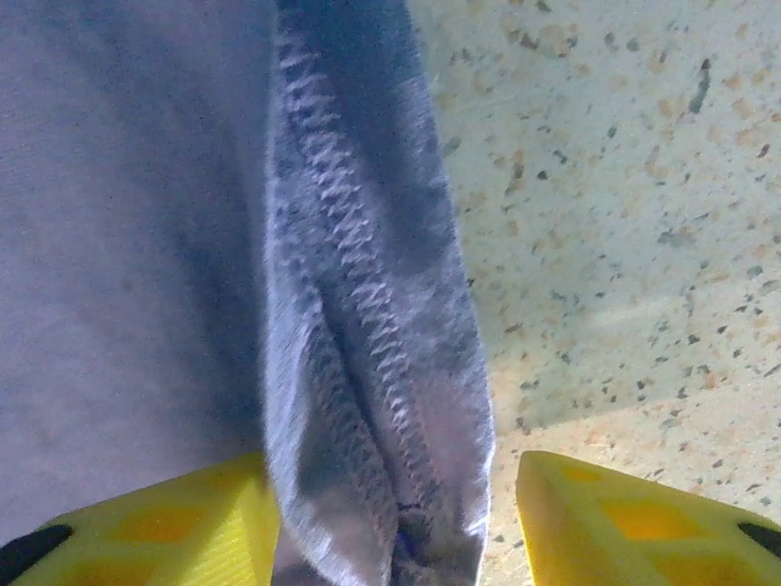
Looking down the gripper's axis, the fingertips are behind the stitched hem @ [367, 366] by 0.2 inches.
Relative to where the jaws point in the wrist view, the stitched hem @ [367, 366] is 0.9 inches up.
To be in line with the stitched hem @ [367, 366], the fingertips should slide 0.2 inches left.
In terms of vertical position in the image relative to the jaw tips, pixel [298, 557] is further down.
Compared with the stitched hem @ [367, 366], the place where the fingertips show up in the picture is lower.
